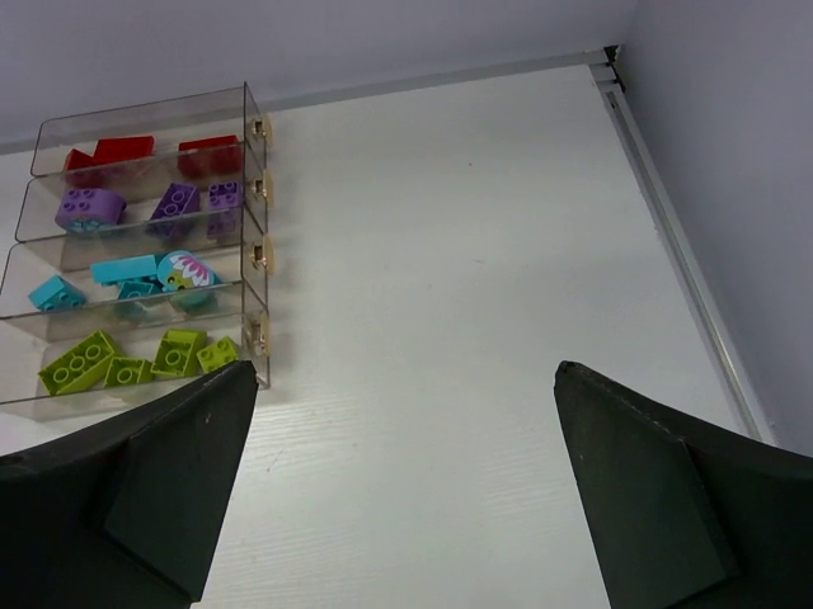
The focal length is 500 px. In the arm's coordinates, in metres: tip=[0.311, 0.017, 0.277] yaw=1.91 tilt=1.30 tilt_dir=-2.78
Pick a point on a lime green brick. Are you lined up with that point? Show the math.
Lime green brick: at (80, 368)
Where the gripper would land, going straight down: (434, 478)
Error right in the image ≈ -0.312 m
Error up in the image ≈ 0.089 m
Image right, in the arm's axes = (cos(yaw), sin(yaw)) = (cos(1.91), sin(1.91)) = (-0.333, 0.943)
Image up, in the arm's axes = (-sin(yaw), cos(yaw)) = (-0.943, -0.333)
Move = error right × image right + error up × image up = -0.312 × (-0.333, 0.943) + 0.089 × (-0.943, -0.333) = (0.020, -0.324) m
Goal = tip + move = (0.311, 0.017) + (0.020, -0.324) = (0.331, -0.307) m
Distance to move = √(0.020² + (-0.324)²) = 0.325 m
Lined up (within 0.02 m)? 0.325 ≥ 0.02, so no
